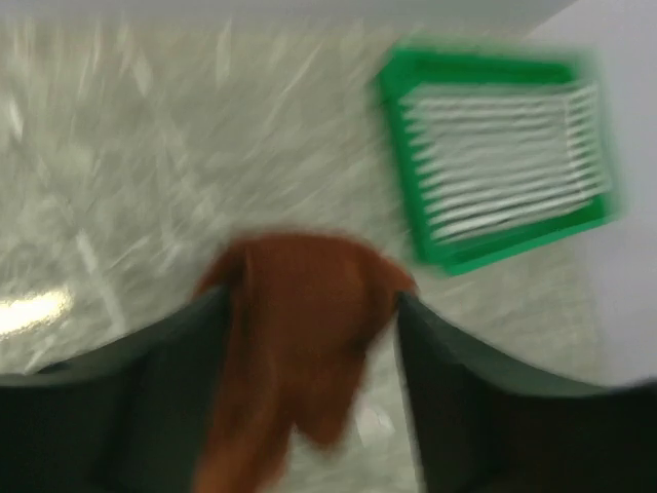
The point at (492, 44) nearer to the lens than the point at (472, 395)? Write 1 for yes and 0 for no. 0
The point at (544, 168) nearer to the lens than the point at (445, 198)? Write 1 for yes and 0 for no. 0
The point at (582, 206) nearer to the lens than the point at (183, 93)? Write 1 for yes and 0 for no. 0
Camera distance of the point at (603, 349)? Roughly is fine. 636mm
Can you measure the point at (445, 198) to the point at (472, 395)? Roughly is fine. 411mm
